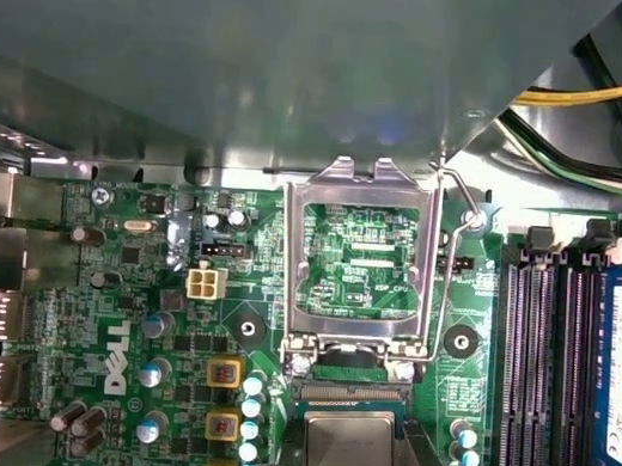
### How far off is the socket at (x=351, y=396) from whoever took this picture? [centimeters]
15.9 cm

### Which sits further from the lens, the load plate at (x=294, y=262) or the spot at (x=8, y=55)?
The load plate at (x=294, y=262)

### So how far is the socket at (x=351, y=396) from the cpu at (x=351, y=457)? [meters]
0.020 m

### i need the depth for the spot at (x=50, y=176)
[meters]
0.183 m

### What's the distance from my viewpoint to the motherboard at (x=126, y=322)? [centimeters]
17.1 cm

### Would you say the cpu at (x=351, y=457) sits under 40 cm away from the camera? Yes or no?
Yes

